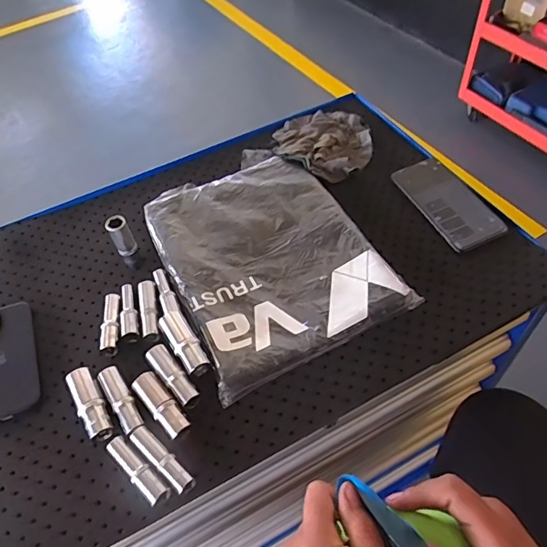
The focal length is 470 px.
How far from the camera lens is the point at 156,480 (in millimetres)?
441

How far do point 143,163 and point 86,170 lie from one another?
27.1 cm

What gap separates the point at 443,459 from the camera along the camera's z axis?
640 millimetres

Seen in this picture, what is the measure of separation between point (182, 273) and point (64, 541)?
0.302m

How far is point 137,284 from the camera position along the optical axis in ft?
1.926

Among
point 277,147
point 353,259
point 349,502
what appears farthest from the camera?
point 277,147

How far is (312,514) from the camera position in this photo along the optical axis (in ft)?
1.063

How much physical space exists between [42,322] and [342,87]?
2.301 meters

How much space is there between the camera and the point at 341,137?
0.729 metres

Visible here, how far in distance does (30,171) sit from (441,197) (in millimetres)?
2254

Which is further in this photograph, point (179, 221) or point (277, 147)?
point (277, 147)

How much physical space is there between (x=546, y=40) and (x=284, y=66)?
4.578 feet

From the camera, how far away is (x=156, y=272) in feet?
1.965

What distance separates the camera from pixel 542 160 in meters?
2.025

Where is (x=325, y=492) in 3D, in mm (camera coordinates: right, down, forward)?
(37, 157, 339)

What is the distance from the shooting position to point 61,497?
1.477 feet

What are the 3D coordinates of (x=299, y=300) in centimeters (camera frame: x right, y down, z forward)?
(3.1, 3.2, 55.9)

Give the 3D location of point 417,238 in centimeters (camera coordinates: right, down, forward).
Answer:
(18.7, -4.6, 61.4)

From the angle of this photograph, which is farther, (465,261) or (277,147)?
(277,147)

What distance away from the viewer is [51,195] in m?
2.215

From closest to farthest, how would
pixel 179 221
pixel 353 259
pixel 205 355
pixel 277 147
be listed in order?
1. pixel 205 355
2. pixel 353 259
3. pixel 179 221
4. pixel 277 147

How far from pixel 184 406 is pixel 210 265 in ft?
0.599

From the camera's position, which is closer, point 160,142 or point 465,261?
point 465,261
